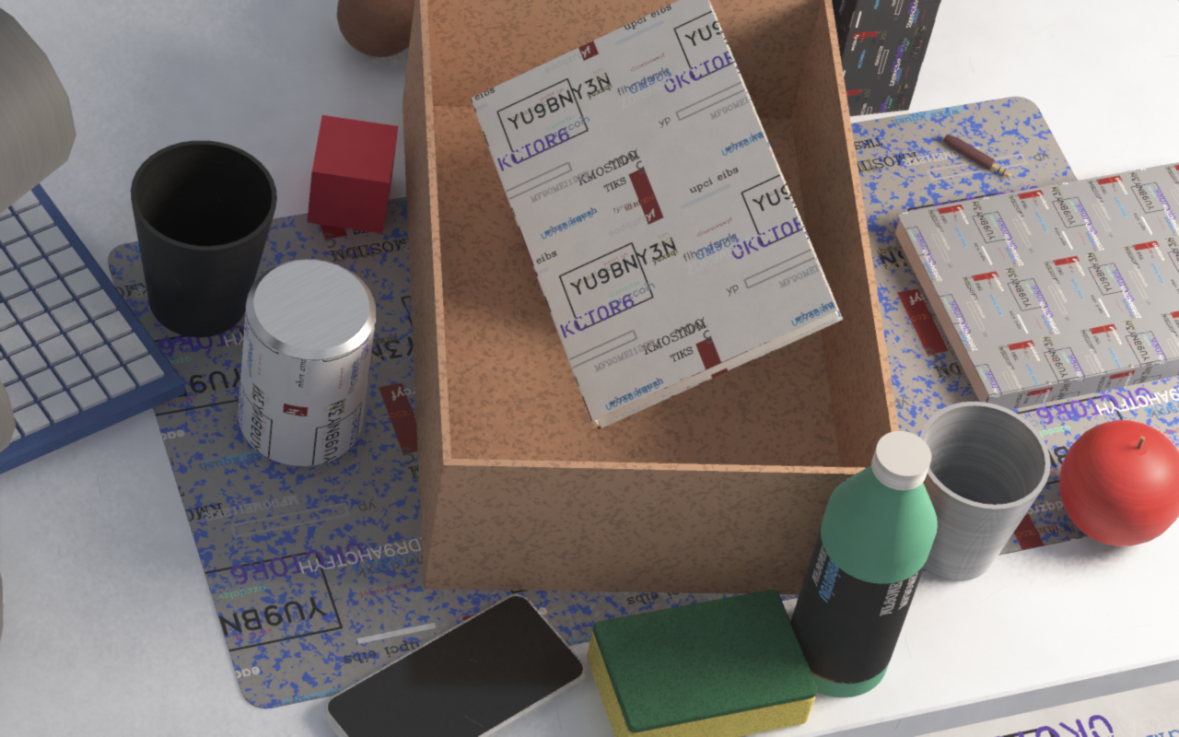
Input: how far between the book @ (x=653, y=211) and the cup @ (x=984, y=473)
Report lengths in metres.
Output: approx. 0.25 metres
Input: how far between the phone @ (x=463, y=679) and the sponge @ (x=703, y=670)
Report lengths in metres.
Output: approx. 0.13 metres
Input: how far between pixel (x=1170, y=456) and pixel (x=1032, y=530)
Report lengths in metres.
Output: approx. 0.10 metres
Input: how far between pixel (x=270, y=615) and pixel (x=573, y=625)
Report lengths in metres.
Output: approx. 0.17 metres
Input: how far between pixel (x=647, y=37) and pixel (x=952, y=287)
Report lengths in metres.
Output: approx. 0.27 metres
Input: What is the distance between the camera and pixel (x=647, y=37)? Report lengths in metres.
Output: approx. 1.96 metres
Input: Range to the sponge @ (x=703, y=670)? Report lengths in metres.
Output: approx. 1.86 metres
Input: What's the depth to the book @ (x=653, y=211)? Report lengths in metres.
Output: approx. 1.92 metres
